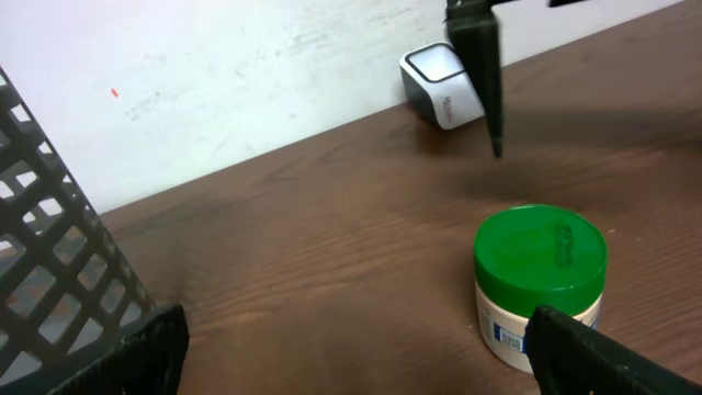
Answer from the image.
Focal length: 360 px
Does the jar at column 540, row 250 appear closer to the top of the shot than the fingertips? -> Yep.
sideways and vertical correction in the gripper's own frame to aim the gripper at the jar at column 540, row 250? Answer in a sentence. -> The sideways and vertical offset from the gripper's axis to the jar at column 540, row 250 is 3.9 inches right and 1.4 inches down.
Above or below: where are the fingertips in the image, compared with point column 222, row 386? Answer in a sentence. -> The fingertips appear above point column 222, row 386 in the image.
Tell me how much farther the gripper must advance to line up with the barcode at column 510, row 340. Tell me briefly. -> 3.1 inches in the pointing direction.
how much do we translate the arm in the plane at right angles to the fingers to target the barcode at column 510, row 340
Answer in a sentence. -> 3.6 inches right and 3.7 inches down should do it.
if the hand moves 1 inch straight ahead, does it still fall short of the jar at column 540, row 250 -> Yep
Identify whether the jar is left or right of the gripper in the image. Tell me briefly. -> Right for the jar.
